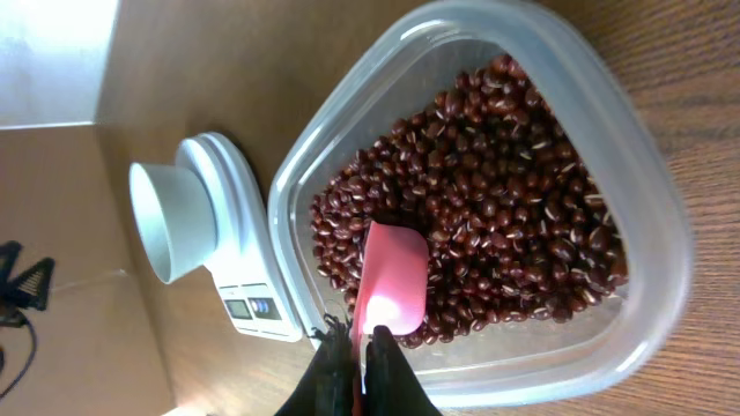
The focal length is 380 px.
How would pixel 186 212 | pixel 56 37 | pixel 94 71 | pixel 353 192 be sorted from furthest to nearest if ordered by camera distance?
pixel 94 71 → pixel 56 37 → pixel 186 212 → pixel 353 192

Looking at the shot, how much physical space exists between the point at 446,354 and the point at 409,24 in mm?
126

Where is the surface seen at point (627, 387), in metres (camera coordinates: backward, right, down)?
(-0.154, 0.108, 0.075)

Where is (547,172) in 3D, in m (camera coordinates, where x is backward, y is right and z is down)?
(-0.132, 0.064, -0.012)

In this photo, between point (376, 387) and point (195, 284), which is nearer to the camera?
point (376, 387)

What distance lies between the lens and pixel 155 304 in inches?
35.49

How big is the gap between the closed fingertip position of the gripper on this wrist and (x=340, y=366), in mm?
26

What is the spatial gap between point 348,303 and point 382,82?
0.113m

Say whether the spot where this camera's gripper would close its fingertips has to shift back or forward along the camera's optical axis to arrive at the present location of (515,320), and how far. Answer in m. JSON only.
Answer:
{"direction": "forward", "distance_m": 0.047}

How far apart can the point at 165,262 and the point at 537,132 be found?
0.388 meters

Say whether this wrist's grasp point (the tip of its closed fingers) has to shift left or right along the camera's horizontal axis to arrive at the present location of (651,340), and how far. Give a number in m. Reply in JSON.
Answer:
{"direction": "right", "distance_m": 0.061}

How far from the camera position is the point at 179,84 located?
0.464m

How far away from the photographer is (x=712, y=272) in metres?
0.126

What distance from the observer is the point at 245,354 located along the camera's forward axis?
0.496 metres

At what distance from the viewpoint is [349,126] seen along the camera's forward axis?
14.8cm

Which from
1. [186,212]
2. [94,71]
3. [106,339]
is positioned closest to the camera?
[186,212]

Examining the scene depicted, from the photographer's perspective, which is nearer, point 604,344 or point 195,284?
point 604,344

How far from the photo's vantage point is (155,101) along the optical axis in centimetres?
55.2

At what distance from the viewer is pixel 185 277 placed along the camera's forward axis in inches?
25.10

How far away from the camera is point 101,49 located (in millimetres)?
702

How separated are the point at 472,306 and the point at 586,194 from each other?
0.066m

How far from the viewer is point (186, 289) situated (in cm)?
64.8

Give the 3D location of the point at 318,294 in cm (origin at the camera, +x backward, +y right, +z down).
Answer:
(-19.4, -2.5, 4.5)

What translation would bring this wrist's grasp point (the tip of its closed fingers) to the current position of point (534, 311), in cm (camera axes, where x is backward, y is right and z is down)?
(-3.7, 6.0, 0.2)

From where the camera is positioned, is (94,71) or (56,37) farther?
(94,71)

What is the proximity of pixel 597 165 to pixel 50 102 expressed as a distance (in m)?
1.113

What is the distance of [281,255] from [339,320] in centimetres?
4.5
